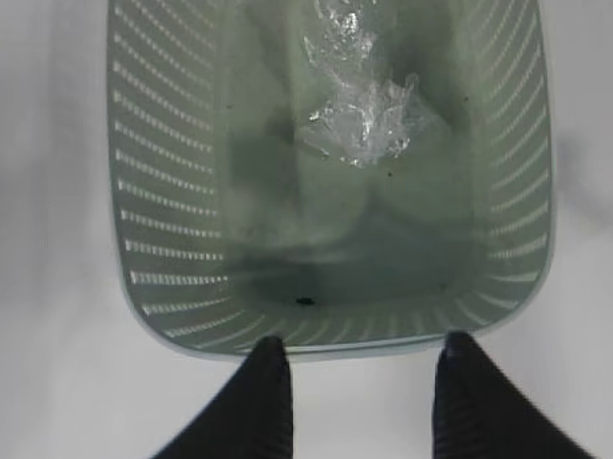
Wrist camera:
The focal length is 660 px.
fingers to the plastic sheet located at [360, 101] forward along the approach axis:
17.7 cm
